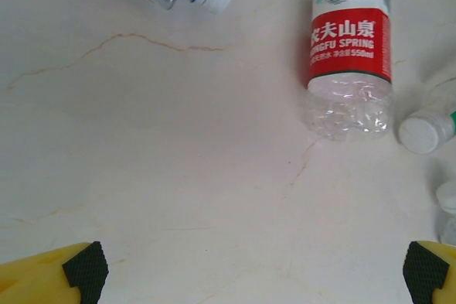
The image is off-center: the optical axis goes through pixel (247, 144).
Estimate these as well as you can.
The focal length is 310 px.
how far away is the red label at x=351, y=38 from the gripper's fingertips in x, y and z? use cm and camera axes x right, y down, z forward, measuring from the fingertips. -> (7.2, -11.0, 12.1)
